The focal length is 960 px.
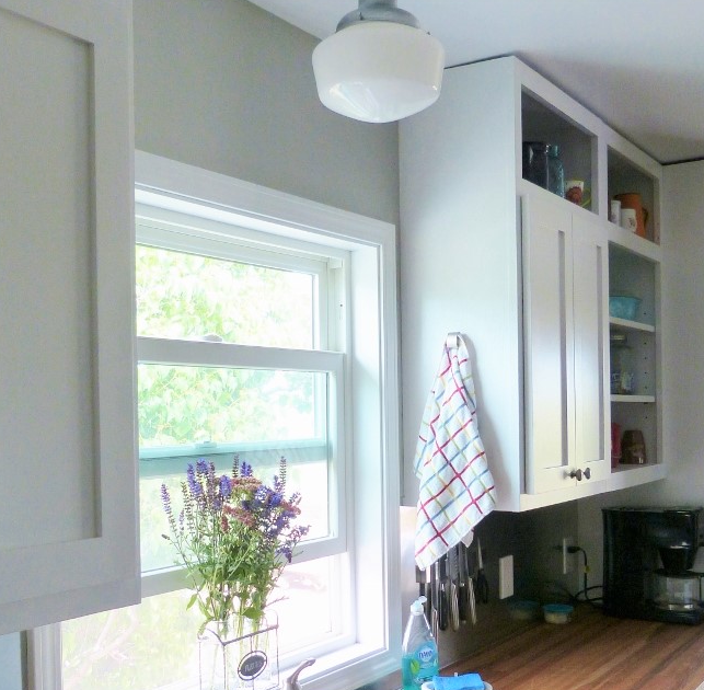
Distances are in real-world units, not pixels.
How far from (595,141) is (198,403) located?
4.98 feet

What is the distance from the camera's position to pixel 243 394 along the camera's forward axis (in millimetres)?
2165

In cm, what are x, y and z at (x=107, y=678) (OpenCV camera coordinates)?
(-47, 65, 184)

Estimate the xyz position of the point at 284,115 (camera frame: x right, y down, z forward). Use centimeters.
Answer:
(-15, -51, 215)

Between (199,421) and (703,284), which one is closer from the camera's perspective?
(199,421)

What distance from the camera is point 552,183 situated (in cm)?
259

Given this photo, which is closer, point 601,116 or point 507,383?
point 507,383

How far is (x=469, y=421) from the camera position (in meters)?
2.31

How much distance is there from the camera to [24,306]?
1.09 metres

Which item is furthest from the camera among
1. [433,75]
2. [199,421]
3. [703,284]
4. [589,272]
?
[703,284]

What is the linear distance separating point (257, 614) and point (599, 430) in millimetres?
1259

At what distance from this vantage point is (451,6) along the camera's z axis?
6.81ft

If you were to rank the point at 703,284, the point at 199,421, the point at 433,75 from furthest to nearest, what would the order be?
the point at 703,284
the point at 199,421
the point at 433,75

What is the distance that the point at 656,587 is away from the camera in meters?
3.22

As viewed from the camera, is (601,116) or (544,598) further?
(544,598)

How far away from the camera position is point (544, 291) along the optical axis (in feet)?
7.97

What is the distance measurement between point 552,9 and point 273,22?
61cm

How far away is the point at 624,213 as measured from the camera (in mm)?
3166

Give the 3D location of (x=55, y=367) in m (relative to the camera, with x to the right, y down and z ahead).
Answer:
(-0.35, 0.03, 1.12)

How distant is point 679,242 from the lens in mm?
3402

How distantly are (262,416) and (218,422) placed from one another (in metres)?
0.15

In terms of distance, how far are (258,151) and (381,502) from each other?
0.92 m

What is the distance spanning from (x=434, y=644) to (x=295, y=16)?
1.51 m
